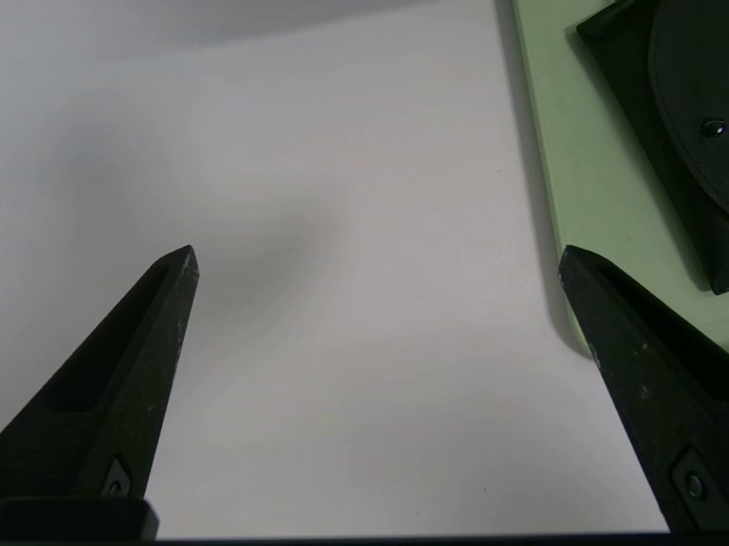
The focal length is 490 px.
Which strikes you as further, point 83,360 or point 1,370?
point 1,370

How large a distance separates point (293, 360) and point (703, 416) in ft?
0.737

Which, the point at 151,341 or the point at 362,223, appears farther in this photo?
the point at 362,223

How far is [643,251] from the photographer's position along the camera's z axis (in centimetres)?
27.2

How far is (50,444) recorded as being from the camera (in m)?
0.063

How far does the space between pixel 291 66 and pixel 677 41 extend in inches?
7.90

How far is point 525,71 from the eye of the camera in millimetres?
280

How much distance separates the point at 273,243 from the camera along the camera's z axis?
281mm

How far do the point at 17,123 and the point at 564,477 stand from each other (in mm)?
382

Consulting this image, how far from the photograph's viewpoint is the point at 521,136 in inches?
10.98

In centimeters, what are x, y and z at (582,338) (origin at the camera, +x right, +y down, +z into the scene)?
(11.8, 3.6, 27.0)

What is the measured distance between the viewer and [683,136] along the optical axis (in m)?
0.247

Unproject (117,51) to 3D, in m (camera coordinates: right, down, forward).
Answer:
(-0.151, -0.136, 0.290)

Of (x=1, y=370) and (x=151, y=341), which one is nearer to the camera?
(x=151, y=341)

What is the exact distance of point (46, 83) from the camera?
0.291m

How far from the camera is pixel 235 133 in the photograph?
28.5 cm

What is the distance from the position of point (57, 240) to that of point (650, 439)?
31.2 cm

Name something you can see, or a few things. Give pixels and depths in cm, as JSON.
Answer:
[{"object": "black pouch", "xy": [714, 129], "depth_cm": 24.4}]
